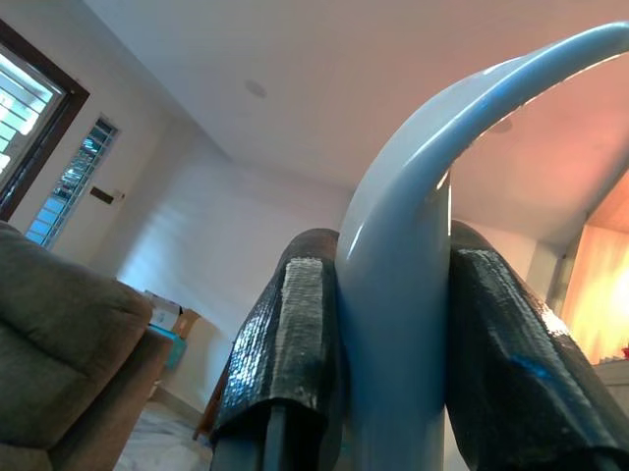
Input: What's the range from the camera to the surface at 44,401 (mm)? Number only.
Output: 823
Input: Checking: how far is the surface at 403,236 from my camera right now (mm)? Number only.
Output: 64
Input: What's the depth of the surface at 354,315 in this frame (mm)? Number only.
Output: 69
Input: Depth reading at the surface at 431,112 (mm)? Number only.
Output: 68
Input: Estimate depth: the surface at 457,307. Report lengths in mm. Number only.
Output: 68
